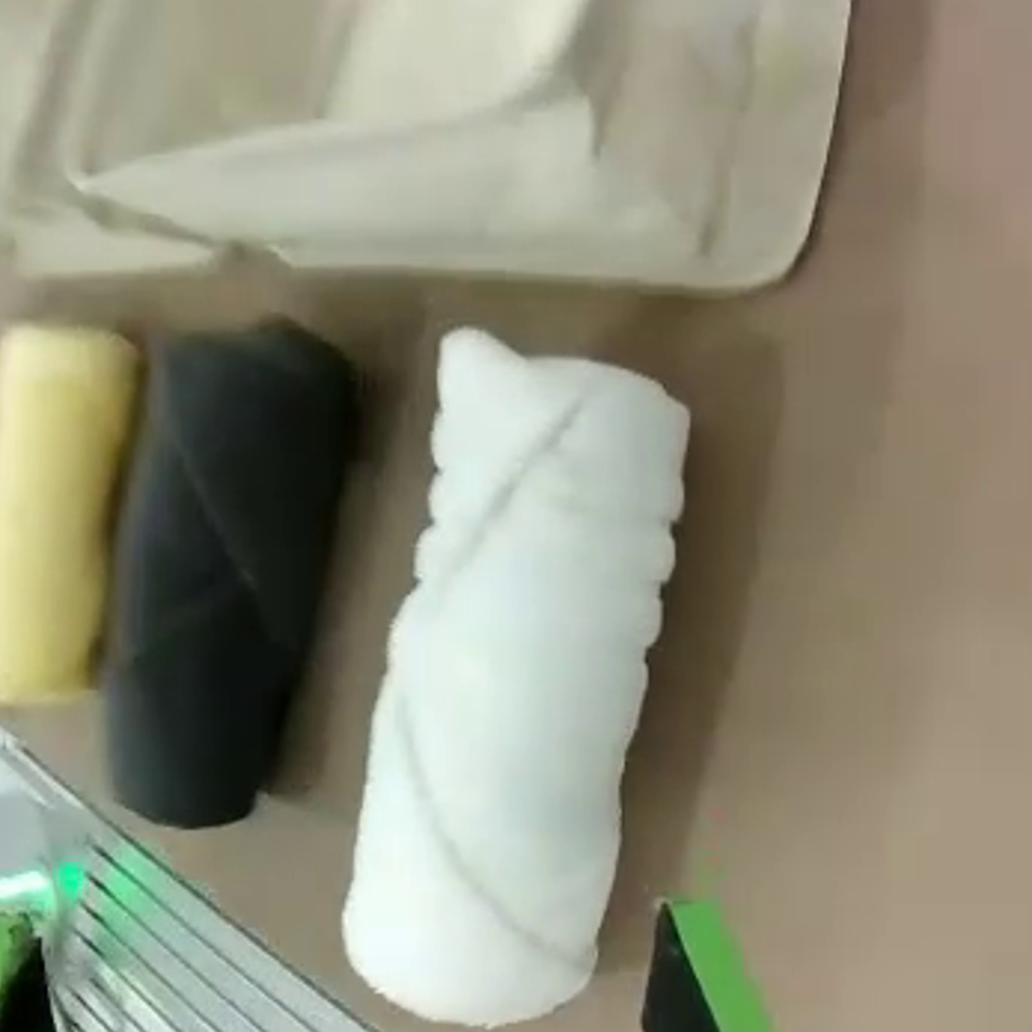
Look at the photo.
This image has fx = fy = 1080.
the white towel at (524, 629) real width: 7.8 cm
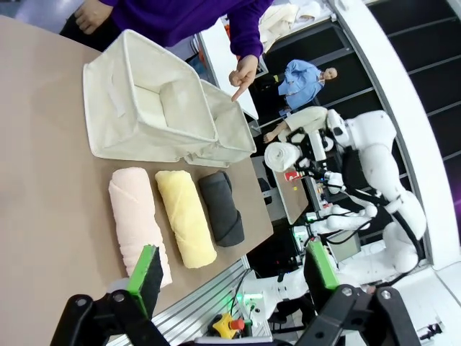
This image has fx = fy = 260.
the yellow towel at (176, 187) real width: 7.6 cm
